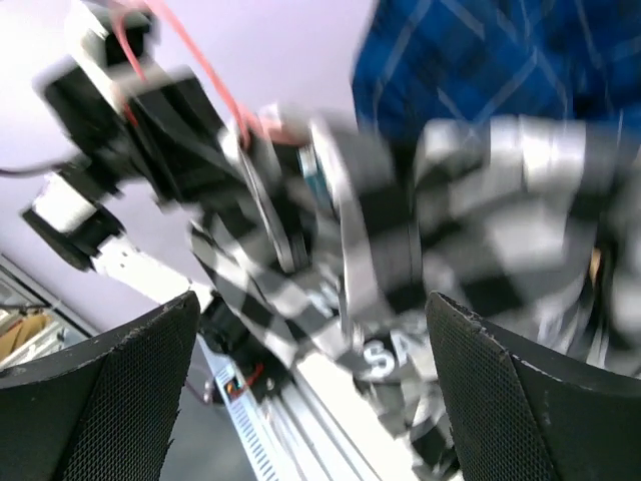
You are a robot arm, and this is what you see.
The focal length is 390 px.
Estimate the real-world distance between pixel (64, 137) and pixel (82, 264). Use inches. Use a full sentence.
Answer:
The actual distance between pixel (64, 137) and pixel (82, 264) is close to 10.9 inches.
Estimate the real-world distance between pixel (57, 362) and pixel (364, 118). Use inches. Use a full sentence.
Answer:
The actual distance between pixel (57, 362) and pixel (364, 118) is close to 16.4 inches.
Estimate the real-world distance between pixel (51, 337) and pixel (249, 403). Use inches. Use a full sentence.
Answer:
The actual distance between pixel (51, 337) and pixel (249, 403) is close to 36.8 inches.
